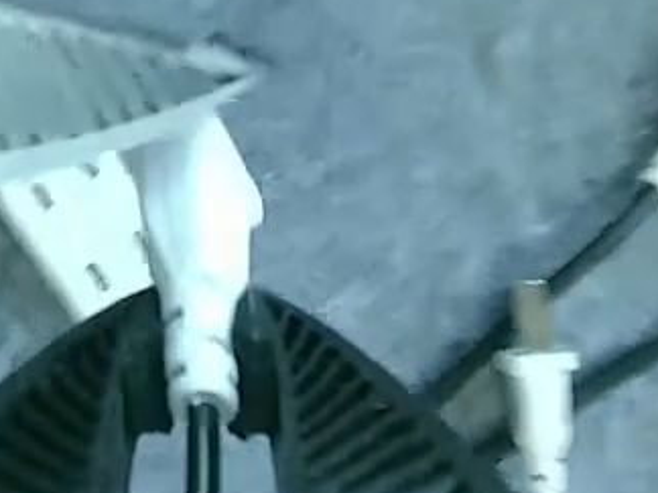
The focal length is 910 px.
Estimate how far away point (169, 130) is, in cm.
12.9
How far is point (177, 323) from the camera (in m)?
0.116
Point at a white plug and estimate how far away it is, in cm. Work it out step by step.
Location: (198, 193)
Edges: (184, 134), (236, 411)
Size in the image = √((236 − 184)² + (411 − 134)²) = 282 px
True size ≈ 3.9 cm
Distance from the camera = focal length × true size ÷ size in the image = 910 × 3.9 ÷ 282 = 12.6 cm
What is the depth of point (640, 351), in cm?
21.8
